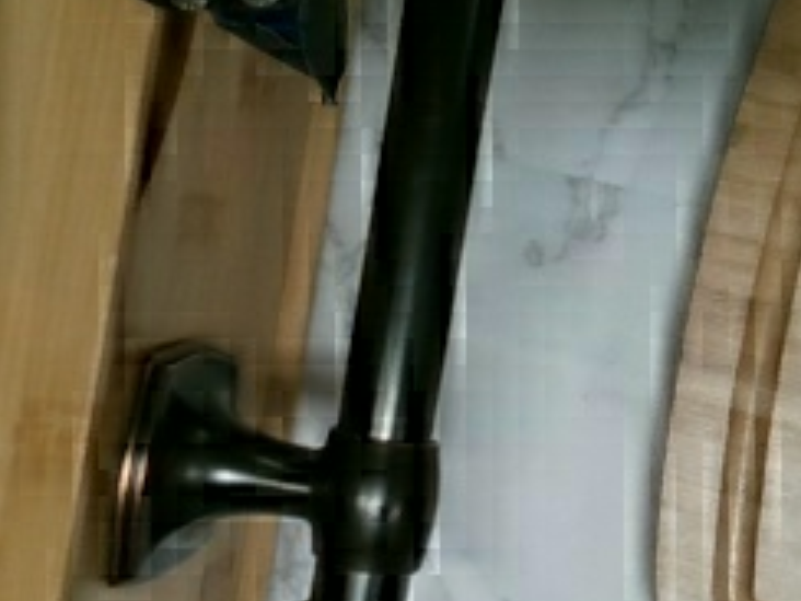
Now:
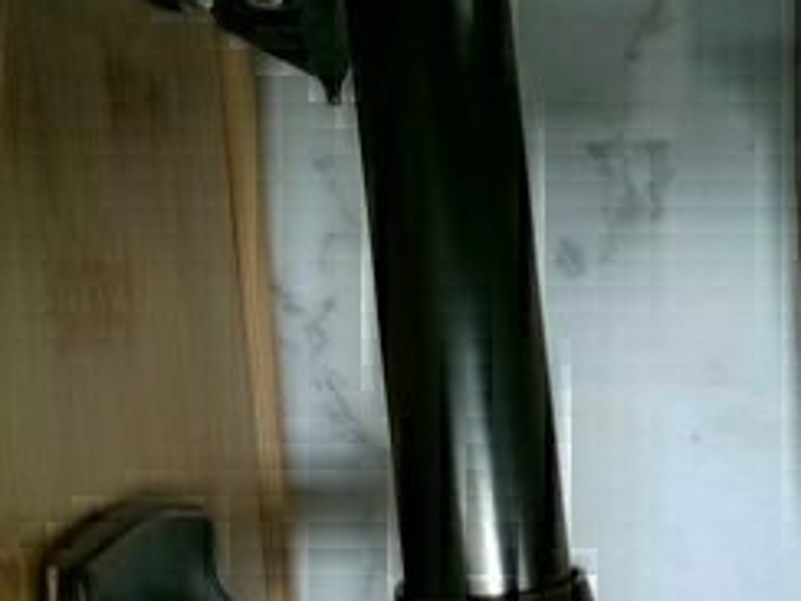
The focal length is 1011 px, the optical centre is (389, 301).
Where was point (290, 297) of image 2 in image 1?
[335, 231]
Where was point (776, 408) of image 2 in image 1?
[644, 389]
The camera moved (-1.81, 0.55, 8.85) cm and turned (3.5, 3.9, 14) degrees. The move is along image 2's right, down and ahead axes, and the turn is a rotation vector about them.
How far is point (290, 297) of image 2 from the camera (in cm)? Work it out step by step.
In image 1: (335, 231)
Lens distortion: small
Without the rotation = (335, 231) rotated by (-3.5, -3.9, -14) degrees = (259, 316)
Shift in x = 259 - 290 = -31 px
Pixels from centre = 259 - 389 = -130 px
Depth = (focal length × move right - pixels from centre × move ahead) / shift = (1011 × (-1.81) - (-130) × 8.85) / (-31) = (-1829.91 - (-1150.5)) / (-31) = -679.41 / (-31) = 21.9 cm
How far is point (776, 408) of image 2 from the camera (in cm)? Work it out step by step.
In image 1: (644, 389)
Lens distortion: small
Without the rotation = (644, 389) rotated by (-3.5, -3.9, -14) degrees = (595, 394)
Shift in x = 595 - 776 = -181 px
Pixels from centre = 595 - 389 = 206 px
Depth = (focal length × move right - pixels from centre × move ahead) / shift = (1011 × (-1.81) - 206 × 8.85) / (-181) = (-1829.91 - 1823.1) / (-181) = -3653.01 / (-181) = 20.2 cm
